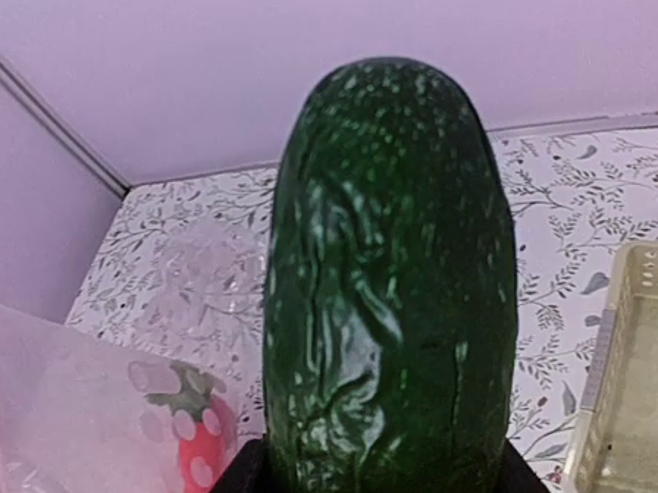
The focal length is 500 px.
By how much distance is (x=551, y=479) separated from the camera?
1.182 feet

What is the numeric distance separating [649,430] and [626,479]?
45 millimetres

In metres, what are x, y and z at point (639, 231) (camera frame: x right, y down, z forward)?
(0.308, -0.010, 0.433)

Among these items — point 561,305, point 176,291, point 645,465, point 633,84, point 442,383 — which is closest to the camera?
point 442,383

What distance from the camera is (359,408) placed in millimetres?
63

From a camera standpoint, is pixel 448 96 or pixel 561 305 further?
pixel 561 305

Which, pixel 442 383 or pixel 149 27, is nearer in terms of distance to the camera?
pixel 442 383

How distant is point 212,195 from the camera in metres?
0.798

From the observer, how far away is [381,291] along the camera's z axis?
0.200 ft

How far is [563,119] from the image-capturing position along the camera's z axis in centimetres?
55.7

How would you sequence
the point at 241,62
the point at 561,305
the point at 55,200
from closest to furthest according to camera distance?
the point at 561,305 → the point at 241,62 → the point at 55,200

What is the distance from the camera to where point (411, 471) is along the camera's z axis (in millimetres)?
62

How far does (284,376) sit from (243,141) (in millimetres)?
731

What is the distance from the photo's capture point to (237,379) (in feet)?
1.879

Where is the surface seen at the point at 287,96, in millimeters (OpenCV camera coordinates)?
(-58, -202, 654)

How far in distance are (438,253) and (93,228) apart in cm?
101.1

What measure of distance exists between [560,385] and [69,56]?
0.802 meters

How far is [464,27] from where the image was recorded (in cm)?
49.0

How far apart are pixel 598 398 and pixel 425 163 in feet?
1.120

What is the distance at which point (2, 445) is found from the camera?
22.3cm

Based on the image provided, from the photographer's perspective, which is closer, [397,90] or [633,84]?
[397,90]

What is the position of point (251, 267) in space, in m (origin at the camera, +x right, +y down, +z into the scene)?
(-0.102, 0.029, 0.663)

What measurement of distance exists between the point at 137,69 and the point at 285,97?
23.9 cm
